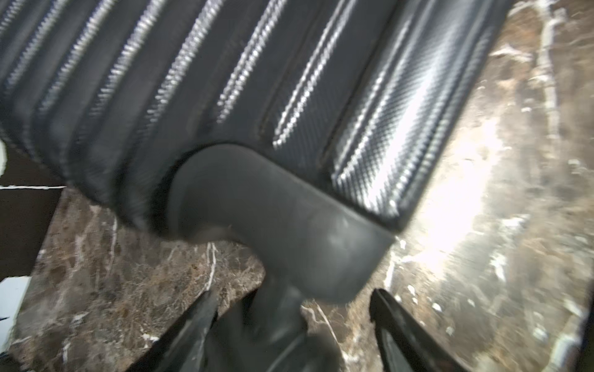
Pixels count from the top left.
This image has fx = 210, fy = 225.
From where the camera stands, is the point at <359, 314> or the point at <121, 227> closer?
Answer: the point at <359, 314>
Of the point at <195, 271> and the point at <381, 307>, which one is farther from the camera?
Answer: the point at <195, 271>
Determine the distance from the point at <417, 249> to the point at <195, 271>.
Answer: 297 mm
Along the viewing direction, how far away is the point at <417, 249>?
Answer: 250 mm
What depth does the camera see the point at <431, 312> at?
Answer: 241 mm
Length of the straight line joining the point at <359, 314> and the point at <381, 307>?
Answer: 203 mm
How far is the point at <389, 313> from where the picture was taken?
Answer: 78 mm
